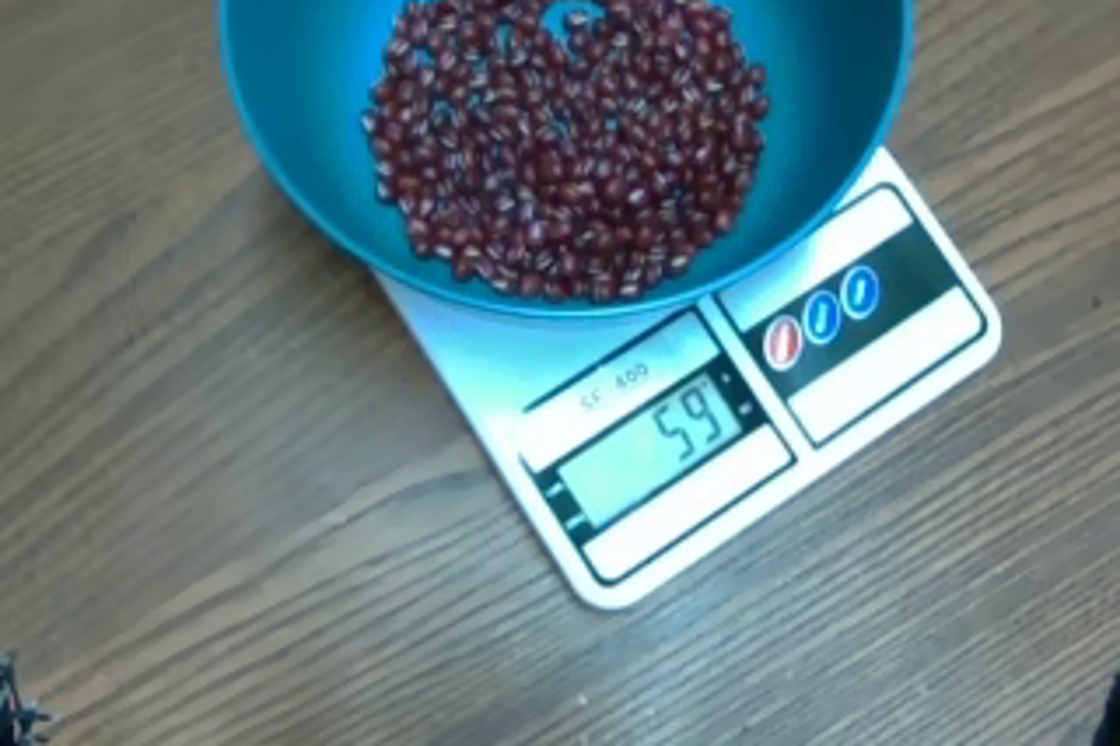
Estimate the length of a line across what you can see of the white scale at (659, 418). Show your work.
Actual span ~ 15.1 cm
Opposite edges: (491, 454), (912, 190)
Span in the image = sqrt((912 - 491)**2 + (454 - 190)**2) = 497 px
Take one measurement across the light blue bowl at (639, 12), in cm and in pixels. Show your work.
Actual span ~ 16.8 cm
Opposite edges: (222, 12), (911, 12)
Span in the image = 911 - 222 = 689 px
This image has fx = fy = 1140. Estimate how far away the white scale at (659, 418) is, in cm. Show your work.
Depth = focal length * actual span / span in the image = 1140 * 15.1 / 497 = 34.6 cm
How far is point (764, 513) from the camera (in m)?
0.327
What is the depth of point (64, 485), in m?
0.341
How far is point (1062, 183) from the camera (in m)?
0.373
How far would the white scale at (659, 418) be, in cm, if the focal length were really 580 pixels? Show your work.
Depth = focal length * actual span / span in the image = 580 * 15.1 / 497 = 17.6 cm
